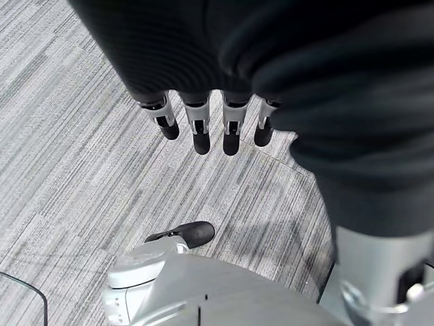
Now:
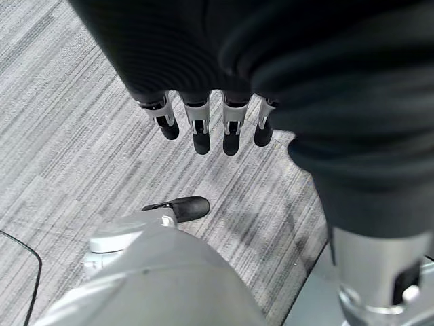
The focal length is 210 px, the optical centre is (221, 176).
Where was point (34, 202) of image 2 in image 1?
[35, 241]
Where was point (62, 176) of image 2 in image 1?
[62, 212]
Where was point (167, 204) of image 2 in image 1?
[171, 232]
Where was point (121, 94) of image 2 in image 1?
[118, 126]
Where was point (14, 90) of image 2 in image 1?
[10, 130]
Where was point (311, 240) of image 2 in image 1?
[320, 256]
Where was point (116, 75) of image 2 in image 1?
[112, 107]
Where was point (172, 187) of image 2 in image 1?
[175, 213]
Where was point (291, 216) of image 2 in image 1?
[297, 233]
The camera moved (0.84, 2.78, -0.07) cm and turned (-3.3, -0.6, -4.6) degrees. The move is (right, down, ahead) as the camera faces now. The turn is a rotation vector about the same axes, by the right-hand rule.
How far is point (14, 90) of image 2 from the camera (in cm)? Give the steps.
Match in image 1: (10, 130)
Lens distortion: small
Without the rotation = (10, 130) rotated by (3.3, 0.6, 4.6) degrees = (16, 101)
Parallax in y = 101 - 90 = 11 px
Pixels from centre = 101 - 176 = -75 px
Depth = (focal length * move down - pixels from centre * move ahead) / parallax = (210 * 2.78 - (-75) * (-0.07)) / 11 = (583.8 - 5.25) / 11 = 578.55 / 11 = 52.6 cm
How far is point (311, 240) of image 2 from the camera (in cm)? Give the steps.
Match in image 1: (320, 256)
Lens distortion: small
Without the rotation = (320, 256) rotated by (3.3, 0.6, 4.6) degrees = (314, 250)
Parallax in y = 250 - 240 = 10 px
Pixels from centre = 250 - 176 = 74 px
Depth = (focal length * move down - pixels from centre * move ahead) / parallax = (210 * 2.78 - 74 * (-0.07)) / 10 = (583.8 - (-5.18)) / 10 = 588.98 / 10 = 58.9 cm
